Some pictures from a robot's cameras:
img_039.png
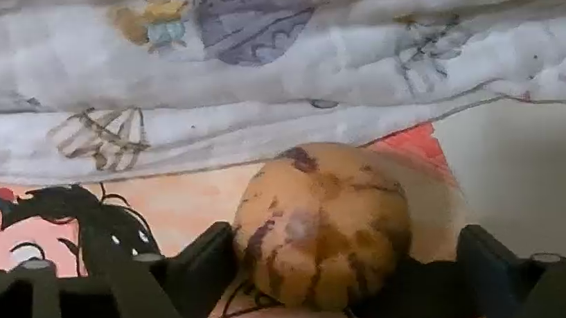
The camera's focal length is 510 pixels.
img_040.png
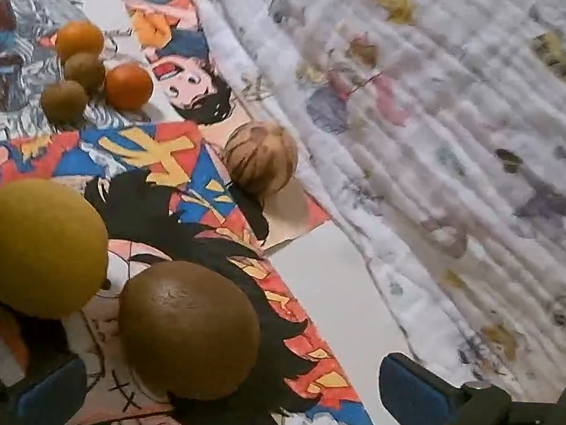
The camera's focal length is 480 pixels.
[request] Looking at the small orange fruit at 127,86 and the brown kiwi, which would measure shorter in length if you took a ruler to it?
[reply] the small orange fruit
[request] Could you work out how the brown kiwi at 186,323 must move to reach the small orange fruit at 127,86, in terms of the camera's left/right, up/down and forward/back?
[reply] 5.3 cm to the left / 14.0 cm up / 11.1 cm forward
